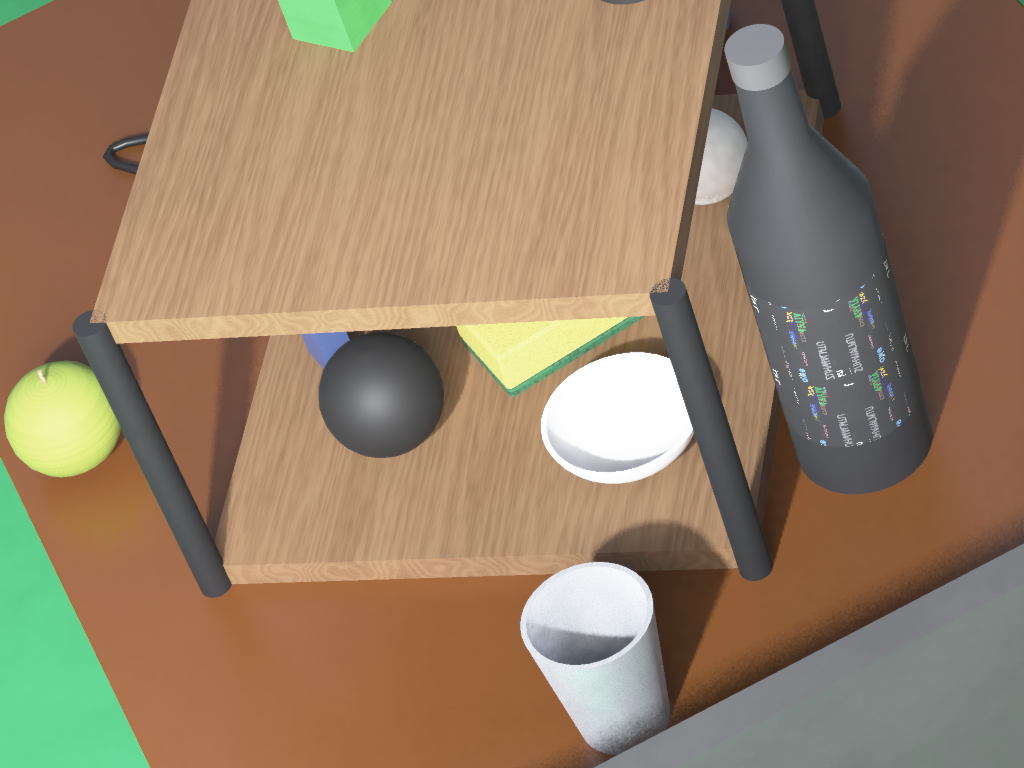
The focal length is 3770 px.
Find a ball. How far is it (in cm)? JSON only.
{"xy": [381, 395], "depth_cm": 208.1}
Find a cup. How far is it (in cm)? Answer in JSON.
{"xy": [600, 653], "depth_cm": 198.4}
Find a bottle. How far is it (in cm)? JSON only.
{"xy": [821, 286], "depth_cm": 193.1}
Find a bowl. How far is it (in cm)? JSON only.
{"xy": [617, 419], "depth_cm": 210.2}
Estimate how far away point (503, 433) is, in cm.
212.3
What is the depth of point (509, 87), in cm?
200.9
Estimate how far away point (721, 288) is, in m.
2.156
